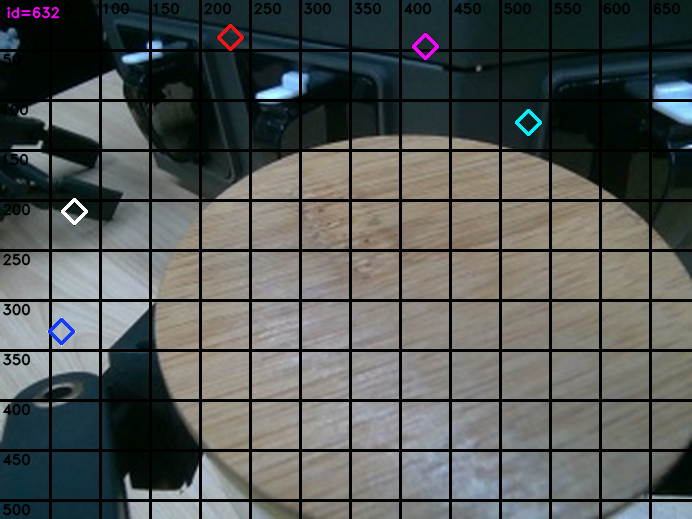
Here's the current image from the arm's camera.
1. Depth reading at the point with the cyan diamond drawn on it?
6.3 in
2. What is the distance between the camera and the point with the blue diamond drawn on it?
10.5 in
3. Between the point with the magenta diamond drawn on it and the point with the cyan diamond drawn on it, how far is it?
1.7 in
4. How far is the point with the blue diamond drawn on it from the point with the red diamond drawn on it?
7.4 in
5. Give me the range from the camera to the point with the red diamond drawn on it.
8.4 in
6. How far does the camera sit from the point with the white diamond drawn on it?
12.5 in
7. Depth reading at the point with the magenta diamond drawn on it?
6.0 in
